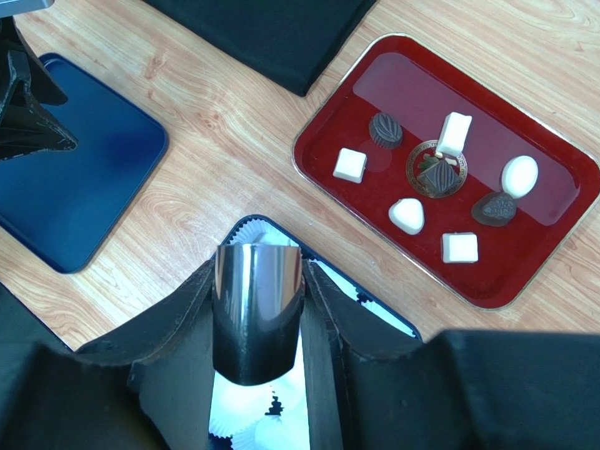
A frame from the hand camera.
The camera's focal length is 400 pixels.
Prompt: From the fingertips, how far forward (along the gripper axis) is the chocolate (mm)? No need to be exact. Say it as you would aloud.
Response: one hundred fifty-three millimetres

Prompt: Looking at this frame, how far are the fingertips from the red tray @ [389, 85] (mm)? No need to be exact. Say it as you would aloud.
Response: three hundred ten millimetres

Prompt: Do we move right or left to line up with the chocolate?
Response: right

